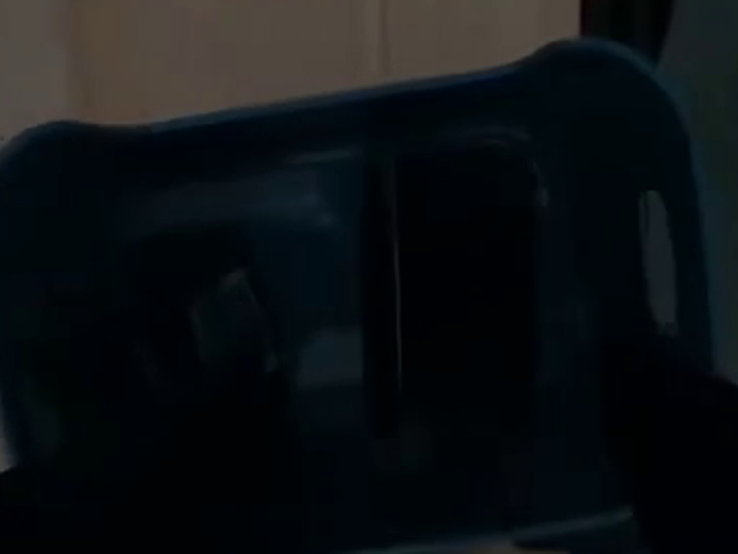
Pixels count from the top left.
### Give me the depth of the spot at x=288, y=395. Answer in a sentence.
From the viewpoint of this photo, the spot at x=288, y=395 is 20.0 centimetres away.

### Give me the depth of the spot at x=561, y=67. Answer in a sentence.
From the viewpoint of this photo, the spot at x=561, y=67 is 14.2 centimetres away.

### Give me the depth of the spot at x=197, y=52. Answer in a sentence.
From the viewpoint of this photo, the spot at x=197, y=52 is 19.3 centimetres away.

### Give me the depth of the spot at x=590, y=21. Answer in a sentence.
From the viewpoint of this photo, the spot at x=590, y=21 is 19.1 centimetres away.

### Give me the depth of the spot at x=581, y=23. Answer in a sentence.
From the viewpoint of this photo, the spot at x=581, y=23 is 19.1 centimetres away.

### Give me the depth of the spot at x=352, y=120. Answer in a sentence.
From the viewpoint of this photo, the spot at x=352, y=120 is 17.3 centimetres away.

